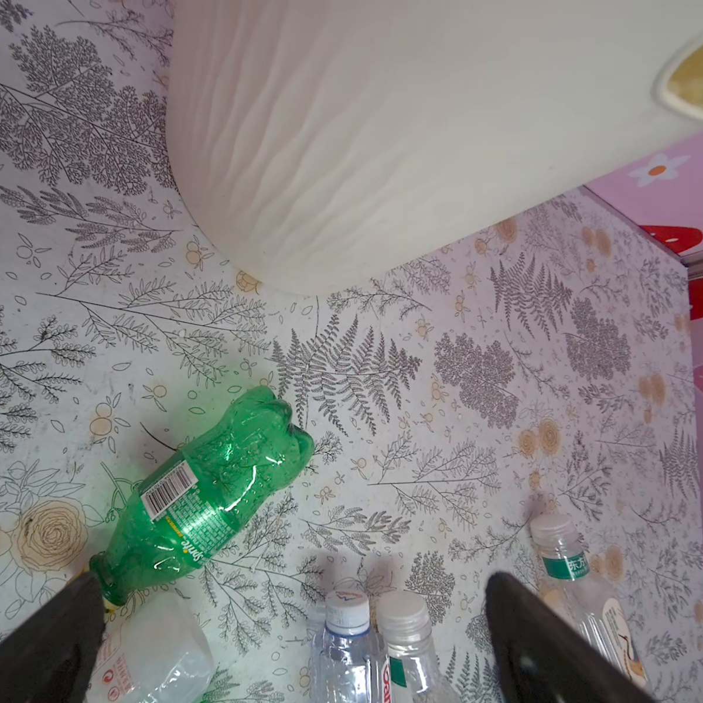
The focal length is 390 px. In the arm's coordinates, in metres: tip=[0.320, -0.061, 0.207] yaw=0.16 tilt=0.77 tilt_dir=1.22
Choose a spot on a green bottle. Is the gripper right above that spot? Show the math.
Green bottle: at (198, 499)
Going straight down, the gripper lands at: (185, 513)
Error right in the picture: about 0.007 m
Error up in the picture: about 0.007 m
Picture right, in the arm's axes = (cos(yaw), sin(yaw)) = (cos(0.16), sin(0.16)) = (0.987, 0.159)
Picture up, in the arm's axes = (-sin(yaw), cos(yaw)) = (-0.159, 0.987)
Move = error right * picture right + error up * picture up = 0.007 * (0.987, 0.159) + 0.007 * (-0.159, 0.987) = (0.006, 0.008) m
Target = tip + move = (0.320, -0.061) + (0.006, 0.008) = (0.326, -0.053) m
Distance to move = sqrt(0.006^2 + 0.008^2) = 0.010 m
Lined up (within 0.02 m)? 0.010 < 0.02, so yes
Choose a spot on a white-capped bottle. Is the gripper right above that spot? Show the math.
White-capped bottle: at (577, 591)
Going straight down, the gripper lands at: (185, 513)
Error right in the picture: about 0.387 m
Error up in the picture: about -0.099 m
Picture right, in the arm's axes = (cos(yaw), sin(yaw)) = (cos(0.16), sin(0.16)) = (0.987, 0.159)
Picture up, in the arm's axes = (-sin(yaw), cos(yaw)) = (-0.159, 0.987)
Move = error right * picture right + error up * picture up = 0.387 * (0.987, 0.159) + (-0.099) * (-0.159, 0.987) = (0.398, -0.036) m
Target = tip + move = (0.320, -0.061) + (0.398, -0.036) = (0.718, -0.097) m
Distance to move = sqrt(0.398^2 + (-0.036)^2) = 0.400 m
Lined up (within 0.02 m)? 0.400 >= 0.02, so no
